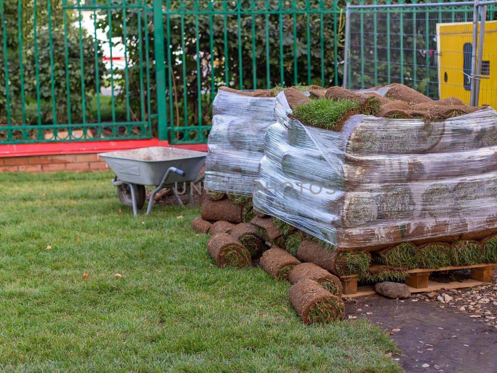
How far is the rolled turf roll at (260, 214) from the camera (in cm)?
508.2
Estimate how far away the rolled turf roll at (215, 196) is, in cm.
581.6
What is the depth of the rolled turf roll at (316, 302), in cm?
373.8
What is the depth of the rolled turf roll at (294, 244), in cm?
463.7
